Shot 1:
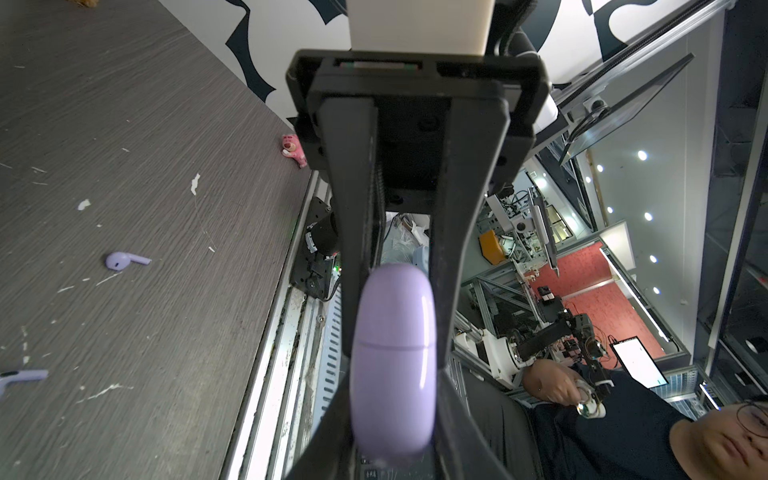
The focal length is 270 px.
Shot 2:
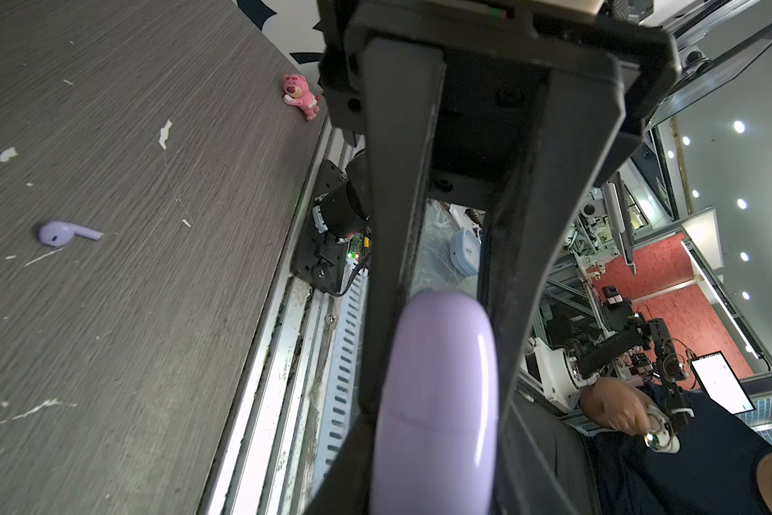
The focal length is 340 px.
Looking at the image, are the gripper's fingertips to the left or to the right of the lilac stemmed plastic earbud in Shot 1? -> Right.
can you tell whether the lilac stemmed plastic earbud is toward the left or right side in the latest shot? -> Left.
